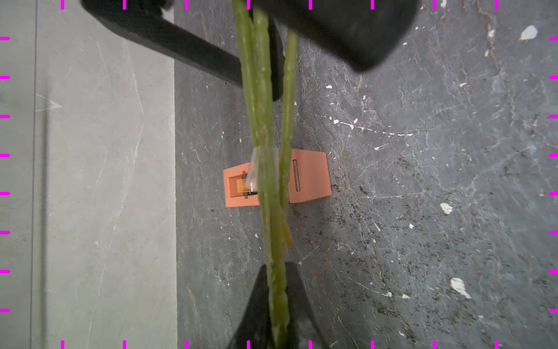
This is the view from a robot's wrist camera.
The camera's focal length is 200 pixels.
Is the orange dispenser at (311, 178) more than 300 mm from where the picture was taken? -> no
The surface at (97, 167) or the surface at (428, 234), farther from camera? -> the surface at (97, 167)
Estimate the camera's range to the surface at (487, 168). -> 131 mm
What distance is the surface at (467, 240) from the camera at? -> 137 mm
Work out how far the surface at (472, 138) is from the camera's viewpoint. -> 136 mm
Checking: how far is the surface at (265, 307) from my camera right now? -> 71 mm
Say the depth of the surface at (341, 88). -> 199 mm
